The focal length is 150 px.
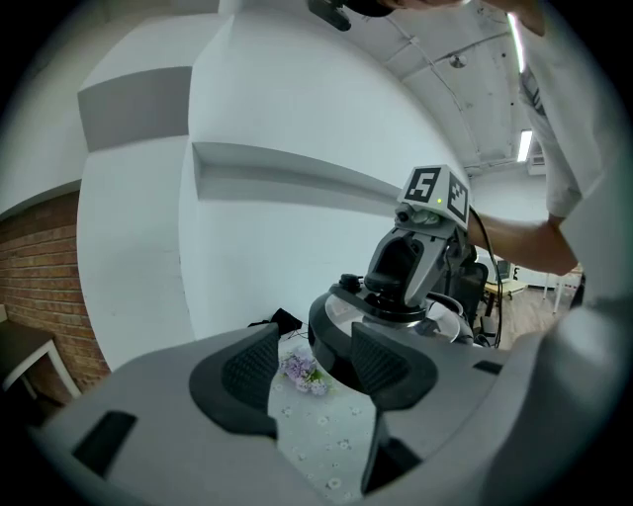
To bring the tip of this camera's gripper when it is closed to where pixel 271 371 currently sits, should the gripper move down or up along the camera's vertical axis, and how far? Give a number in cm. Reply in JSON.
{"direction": "down", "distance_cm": 2.1}

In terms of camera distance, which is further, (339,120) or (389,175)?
(389,175)

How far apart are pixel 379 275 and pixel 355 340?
0.452 ft

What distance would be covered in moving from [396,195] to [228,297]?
3.883ft

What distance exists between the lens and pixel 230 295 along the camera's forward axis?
1.784ft

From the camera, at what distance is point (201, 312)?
1.421ft

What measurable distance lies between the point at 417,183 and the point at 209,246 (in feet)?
2.124

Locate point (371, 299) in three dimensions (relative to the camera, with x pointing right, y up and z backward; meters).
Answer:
(0.073, -0.065, -0.186)

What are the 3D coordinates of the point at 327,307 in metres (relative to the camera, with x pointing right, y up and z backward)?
(0.016, -0.080, -0.203)

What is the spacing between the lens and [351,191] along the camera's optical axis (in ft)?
2.719

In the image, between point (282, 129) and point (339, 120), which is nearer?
point (282, 129)

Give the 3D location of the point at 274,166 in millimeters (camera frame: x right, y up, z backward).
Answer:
(-179, 363, -571)

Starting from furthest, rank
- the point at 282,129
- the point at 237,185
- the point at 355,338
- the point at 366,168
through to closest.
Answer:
1. the point at 366,168
2. the point at 237,185
3. the point at 282,129
4. the point at 355,338

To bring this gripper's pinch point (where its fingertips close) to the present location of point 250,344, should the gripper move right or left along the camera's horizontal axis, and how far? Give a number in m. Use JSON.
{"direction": "left", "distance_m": 0.041}

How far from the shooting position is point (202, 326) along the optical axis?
16.10 inches

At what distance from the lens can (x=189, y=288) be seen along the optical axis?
35.6 centimetres

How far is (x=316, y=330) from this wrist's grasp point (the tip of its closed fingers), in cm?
6.6

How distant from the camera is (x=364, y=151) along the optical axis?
659 mm

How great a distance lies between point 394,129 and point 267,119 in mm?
928

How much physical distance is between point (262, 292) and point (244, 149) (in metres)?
0.558

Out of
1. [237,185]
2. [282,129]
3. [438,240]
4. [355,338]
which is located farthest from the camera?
[237,185]

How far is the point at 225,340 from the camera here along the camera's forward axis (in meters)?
0.063

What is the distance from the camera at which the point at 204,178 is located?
0.468m

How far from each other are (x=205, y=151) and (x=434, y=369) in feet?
2.190

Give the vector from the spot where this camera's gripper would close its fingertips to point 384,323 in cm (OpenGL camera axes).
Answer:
(7.2, -3.2, -4.7)

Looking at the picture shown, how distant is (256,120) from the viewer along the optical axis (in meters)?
0.401

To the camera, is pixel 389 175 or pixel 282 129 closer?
pixel 282 129
